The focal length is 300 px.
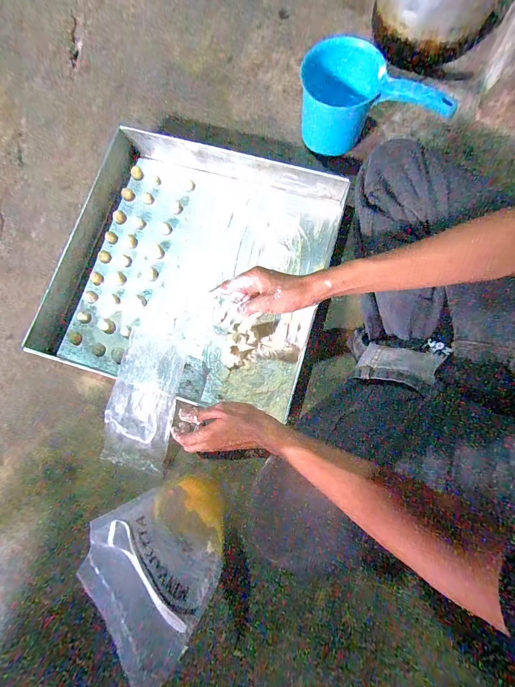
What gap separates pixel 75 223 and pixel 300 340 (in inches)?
19.16

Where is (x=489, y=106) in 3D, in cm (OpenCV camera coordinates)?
(44.1, -45.1, 57.9)

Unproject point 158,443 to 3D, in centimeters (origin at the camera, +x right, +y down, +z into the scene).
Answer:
(-15.6, 15.7, 48.0)

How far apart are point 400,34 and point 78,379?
0.891 meters

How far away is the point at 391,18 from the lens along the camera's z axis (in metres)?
0.566

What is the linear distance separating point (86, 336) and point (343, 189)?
543 mm

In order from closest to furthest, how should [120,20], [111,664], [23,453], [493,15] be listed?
[111,664] → [23,453] → [493,15] → [120,20]

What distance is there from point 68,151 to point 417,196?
0.669m

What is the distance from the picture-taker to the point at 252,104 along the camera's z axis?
636 millimetres

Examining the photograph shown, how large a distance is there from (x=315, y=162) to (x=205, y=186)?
8.91 inches

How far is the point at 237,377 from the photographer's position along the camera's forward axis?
53.9cm

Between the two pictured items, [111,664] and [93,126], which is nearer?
[111,664]

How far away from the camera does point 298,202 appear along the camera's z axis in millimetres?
594

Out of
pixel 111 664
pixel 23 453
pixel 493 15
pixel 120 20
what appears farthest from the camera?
pixel 120 20

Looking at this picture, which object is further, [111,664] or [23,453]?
[23,453]

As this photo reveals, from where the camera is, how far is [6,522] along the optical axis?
50.1 centimetres

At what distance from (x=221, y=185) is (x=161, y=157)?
131 mm

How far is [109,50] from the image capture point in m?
0.657

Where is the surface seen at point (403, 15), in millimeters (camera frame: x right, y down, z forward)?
(269, -605, 561)

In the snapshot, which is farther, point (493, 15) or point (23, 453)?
point (493, 15)

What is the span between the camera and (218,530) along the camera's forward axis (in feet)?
1.383

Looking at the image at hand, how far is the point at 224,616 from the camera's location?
33.0 centimetres

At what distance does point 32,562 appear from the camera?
0.485m
